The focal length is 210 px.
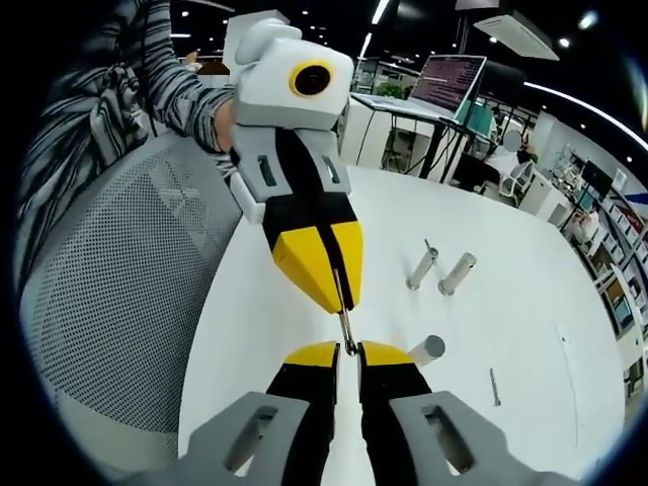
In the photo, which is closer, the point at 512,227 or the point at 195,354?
the point at 195,354

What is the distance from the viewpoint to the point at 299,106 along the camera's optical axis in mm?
116

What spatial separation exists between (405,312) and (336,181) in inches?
6.70

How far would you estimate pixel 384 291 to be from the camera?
24.9 centimetres

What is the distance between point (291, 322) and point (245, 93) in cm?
20.1

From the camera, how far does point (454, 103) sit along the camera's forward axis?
424 mm

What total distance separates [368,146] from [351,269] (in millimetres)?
1948

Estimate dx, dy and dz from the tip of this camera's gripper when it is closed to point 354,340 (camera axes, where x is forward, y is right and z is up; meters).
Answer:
(0.075, 0.014, -0.032)

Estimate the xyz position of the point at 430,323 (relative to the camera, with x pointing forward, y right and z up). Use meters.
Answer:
(0.223, 0.110, -0.089)

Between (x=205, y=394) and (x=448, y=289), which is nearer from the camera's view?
(x=205, y=394)

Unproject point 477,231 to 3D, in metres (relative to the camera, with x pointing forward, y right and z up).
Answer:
(0.383, 0.298, 0.034)

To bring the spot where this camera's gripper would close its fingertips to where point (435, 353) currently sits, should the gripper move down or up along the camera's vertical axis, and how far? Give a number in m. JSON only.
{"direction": "down", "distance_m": 0.018}

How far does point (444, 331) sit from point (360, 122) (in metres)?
1.908

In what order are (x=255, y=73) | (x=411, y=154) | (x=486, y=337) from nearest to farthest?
(x=255, y=73) < (x=486, y=337) < (x=411, y=154)

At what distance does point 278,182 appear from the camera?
0.114 meters

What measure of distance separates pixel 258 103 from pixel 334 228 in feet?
0.300

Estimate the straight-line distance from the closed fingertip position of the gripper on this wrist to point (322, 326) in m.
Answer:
0.085

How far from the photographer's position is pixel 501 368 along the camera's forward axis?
17.8cm

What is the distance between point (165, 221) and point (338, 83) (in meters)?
0.219

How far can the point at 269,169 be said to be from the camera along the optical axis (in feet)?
0.377

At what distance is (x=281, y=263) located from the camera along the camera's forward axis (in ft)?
0.361

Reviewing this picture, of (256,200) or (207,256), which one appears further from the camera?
(207,256)

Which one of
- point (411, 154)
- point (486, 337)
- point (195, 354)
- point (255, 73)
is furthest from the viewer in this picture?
point (411, 154)

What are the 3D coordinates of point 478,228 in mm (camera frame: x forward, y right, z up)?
(393, 309, 42)

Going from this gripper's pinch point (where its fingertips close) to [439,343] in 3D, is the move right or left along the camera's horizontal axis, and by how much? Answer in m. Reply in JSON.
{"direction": "right", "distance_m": 0.076}

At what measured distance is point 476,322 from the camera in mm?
228

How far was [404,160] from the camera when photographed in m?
2.219
